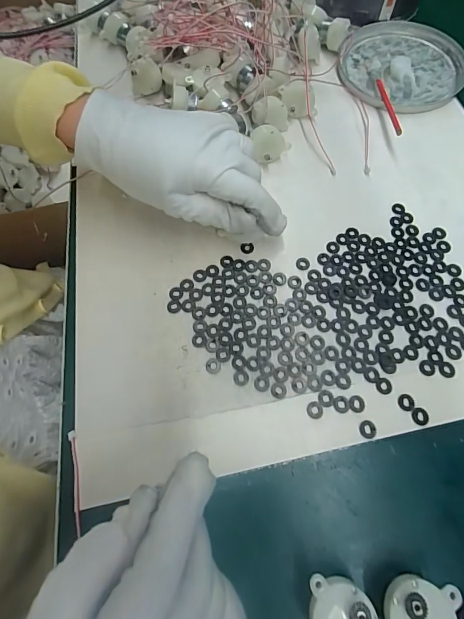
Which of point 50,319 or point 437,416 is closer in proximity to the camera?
point 437,416

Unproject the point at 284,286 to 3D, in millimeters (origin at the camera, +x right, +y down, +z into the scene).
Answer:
(41, -22, 291)

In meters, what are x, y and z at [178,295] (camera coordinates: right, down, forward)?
(-0.040, -0.015, 0.291)

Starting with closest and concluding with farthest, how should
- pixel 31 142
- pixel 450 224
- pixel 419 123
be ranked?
pixel 31 142
pixel 450 224
pixel 419 123

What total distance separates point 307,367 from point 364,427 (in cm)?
5.0

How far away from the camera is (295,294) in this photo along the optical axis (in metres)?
0.29

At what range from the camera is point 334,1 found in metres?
0.35

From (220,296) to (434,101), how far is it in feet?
0.96

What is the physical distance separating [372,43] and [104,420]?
44.7 centimetres

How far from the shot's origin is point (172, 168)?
9.36 inches

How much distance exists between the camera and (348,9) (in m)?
0.35

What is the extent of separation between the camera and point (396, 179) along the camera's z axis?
0.31 meters

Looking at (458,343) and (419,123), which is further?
(419,123)

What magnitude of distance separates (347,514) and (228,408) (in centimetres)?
9.1

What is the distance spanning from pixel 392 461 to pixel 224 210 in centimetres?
19.7

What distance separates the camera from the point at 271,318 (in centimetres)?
28.4

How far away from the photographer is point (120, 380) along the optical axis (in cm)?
27.9

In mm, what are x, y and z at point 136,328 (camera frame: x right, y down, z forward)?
(-70, 10, 288)

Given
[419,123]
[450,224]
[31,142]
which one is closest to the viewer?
[31,142]

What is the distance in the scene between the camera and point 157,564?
0.610 ft

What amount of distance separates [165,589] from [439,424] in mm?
184

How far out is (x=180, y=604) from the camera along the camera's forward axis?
0.607ft
